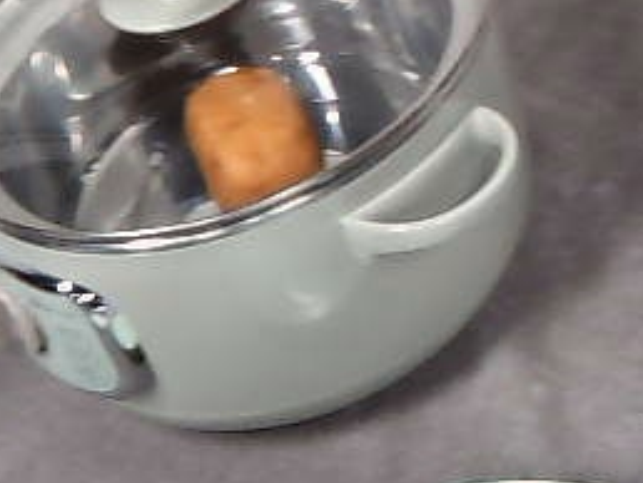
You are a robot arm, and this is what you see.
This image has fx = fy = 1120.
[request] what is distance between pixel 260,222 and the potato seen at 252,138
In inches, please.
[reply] About 4.0 in
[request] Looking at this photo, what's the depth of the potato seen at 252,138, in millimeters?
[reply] About 485 mm
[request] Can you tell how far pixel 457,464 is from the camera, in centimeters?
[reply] About 46.1 cm
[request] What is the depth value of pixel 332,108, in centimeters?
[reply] About 57.7 cm
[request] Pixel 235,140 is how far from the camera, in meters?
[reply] About 0.487 m
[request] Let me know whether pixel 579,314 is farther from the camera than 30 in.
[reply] Nope
